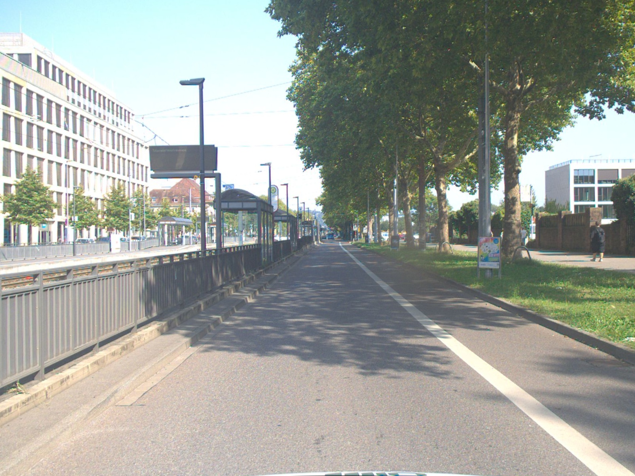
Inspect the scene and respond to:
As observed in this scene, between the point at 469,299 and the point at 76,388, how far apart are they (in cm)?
975

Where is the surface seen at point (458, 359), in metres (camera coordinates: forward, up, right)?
(7.62, -1.39, 1.69)

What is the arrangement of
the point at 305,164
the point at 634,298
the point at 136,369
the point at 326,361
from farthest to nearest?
the point at 305,164 → the point at 634,298 → the point at 326,361 → the point at 136,369

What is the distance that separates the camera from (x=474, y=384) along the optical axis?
6.41 m

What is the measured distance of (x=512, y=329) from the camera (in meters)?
9.94

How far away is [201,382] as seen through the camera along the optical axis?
6784 mm

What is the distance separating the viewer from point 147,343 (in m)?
8.59

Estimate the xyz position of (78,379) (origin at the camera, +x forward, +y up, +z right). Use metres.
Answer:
(6.29, -1.31, -2.30)

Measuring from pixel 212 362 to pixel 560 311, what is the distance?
6069mm

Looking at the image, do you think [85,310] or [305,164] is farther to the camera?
[305,164]

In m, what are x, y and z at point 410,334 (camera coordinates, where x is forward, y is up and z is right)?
(9.59, -1.38, 1.41)

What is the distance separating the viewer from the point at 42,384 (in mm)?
5681

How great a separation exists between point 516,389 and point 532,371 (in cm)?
85

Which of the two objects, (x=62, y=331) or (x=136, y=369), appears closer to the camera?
(x=62, y=331)

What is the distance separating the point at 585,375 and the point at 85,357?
530 cm

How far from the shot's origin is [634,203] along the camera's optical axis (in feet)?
105

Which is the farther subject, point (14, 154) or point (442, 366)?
point (14, 154)

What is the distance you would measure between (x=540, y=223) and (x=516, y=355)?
4138 cm

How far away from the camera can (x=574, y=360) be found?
751 cm

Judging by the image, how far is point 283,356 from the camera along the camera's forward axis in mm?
8082

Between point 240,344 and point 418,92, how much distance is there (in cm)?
1963

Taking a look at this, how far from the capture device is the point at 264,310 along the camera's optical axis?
43.9ft

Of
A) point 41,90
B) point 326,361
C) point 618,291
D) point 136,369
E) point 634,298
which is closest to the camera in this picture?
point 136,369
